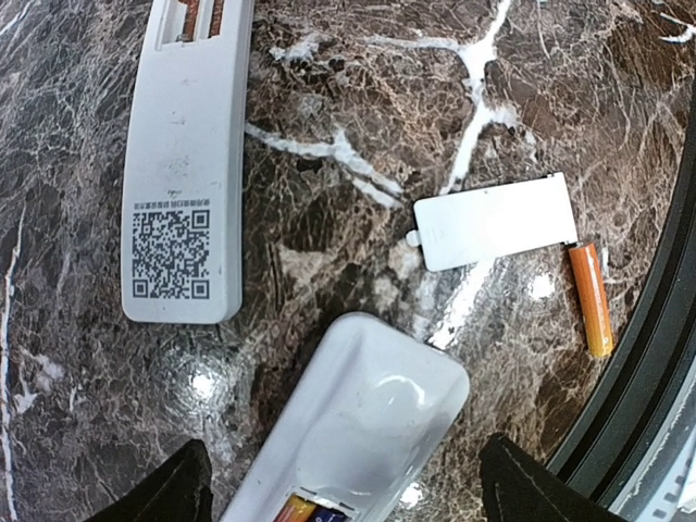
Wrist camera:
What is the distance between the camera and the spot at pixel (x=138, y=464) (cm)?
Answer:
11.9 cm
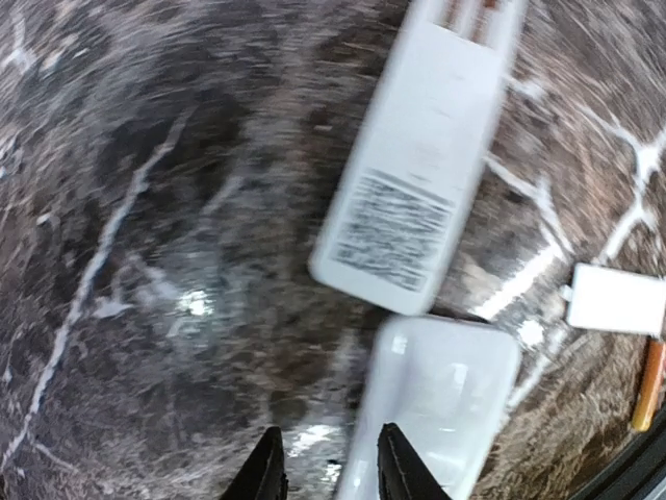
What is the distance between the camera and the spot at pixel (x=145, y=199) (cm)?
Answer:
12.5 cm
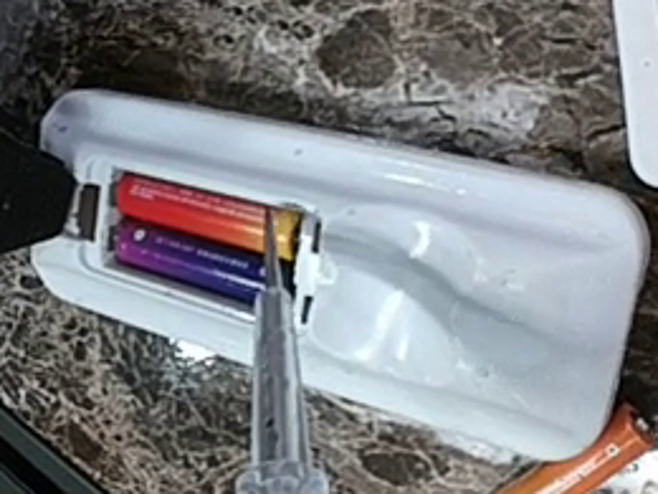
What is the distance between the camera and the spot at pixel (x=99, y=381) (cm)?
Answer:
21.1 cm
